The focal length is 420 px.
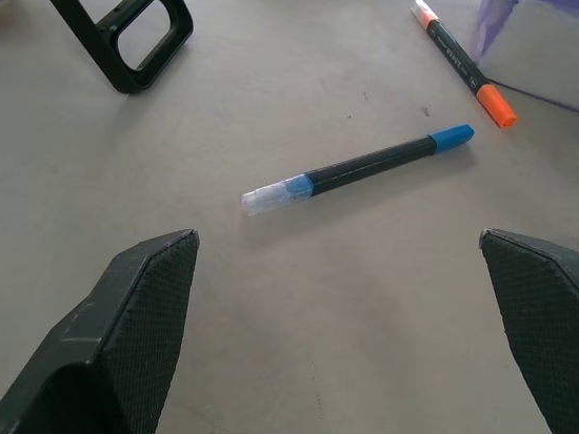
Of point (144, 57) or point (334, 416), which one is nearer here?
point (334, 416)

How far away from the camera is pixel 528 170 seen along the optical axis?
22.0 cm

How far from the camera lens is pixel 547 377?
73mm

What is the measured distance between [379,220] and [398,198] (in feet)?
0.058

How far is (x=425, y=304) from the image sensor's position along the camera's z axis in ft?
0.525

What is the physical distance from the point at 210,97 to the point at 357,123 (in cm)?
7.6

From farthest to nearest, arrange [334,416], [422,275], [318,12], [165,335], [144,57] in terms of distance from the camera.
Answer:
[318,12] → [144,57] → [422,275] → [334,416] → [165,335]

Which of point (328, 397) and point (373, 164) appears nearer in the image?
point (328, 397)

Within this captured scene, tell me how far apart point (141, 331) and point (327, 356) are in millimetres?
87

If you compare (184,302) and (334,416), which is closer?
(184,302)

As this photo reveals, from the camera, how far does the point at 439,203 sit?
0.635ft

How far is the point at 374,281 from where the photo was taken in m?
0.163

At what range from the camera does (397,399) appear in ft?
0.449

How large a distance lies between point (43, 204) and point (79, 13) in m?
0.085

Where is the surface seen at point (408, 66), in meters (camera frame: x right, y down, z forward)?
(0.075, -0.094, 0.258)

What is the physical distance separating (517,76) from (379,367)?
22.7cm

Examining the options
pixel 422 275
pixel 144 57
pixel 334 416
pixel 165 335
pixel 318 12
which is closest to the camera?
pixel 165 335

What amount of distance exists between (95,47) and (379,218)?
5.84 inches

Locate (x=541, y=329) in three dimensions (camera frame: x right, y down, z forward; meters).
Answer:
(0.047, 0.021, 0.075)

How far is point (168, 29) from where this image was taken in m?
0.235

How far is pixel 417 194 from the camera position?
194 mm

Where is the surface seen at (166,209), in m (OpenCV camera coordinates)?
(-0.048, -0.003, 0.165)

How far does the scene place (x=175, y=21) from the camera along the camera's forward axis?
0.227m
